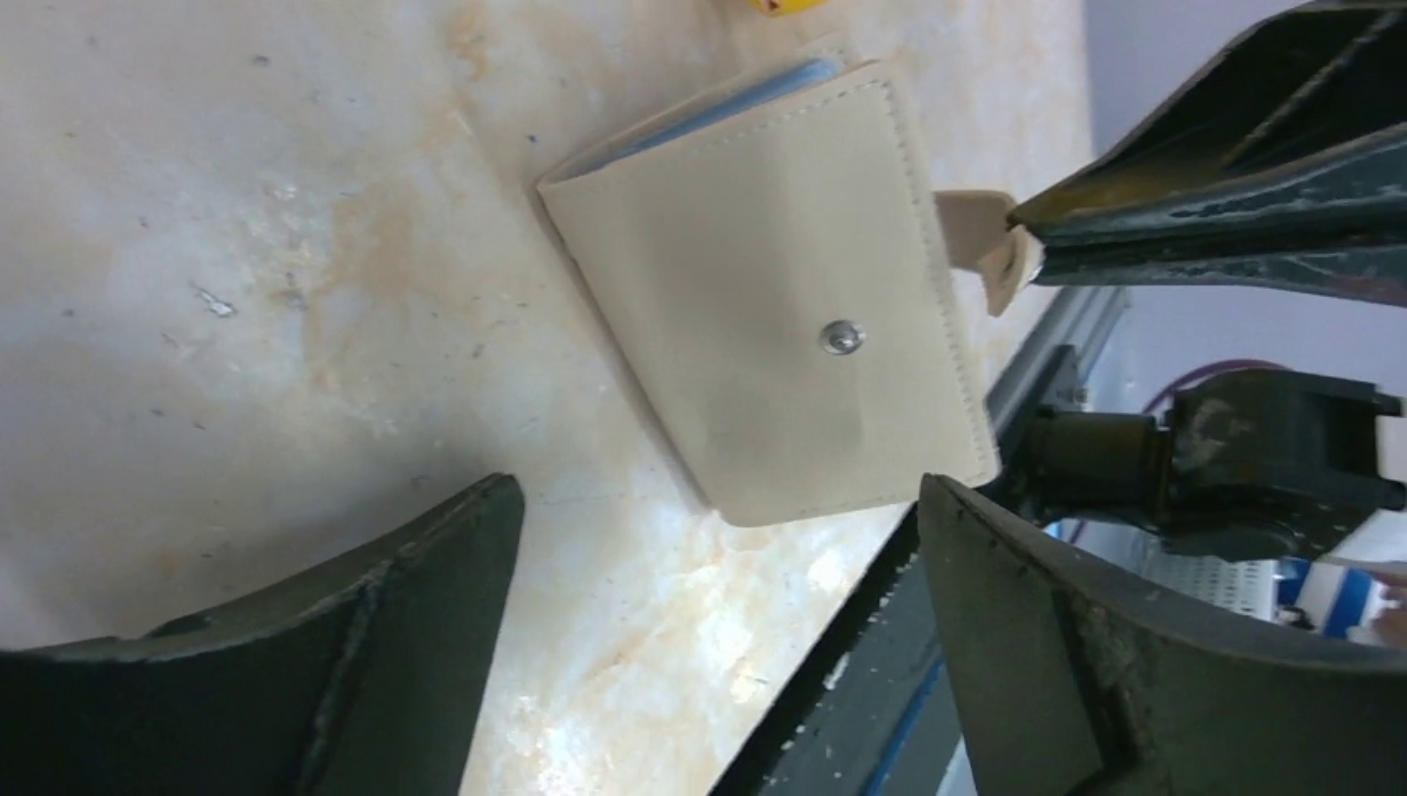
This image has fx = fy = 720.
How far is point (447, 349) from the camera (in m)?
0.142
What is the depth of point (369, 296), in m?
0.130
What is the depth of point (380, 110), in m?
0.130
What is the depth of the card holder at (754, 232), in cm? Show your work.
True span ≈ 7.7 cm
Edges: (637, 379), (945, 242)
Span in the image = √((945 - 637)² + (379 - 242)²) = 337 px
Depth = focal length × true span / span in the image = 720 × 7.7 / 337 = 16.5 cm
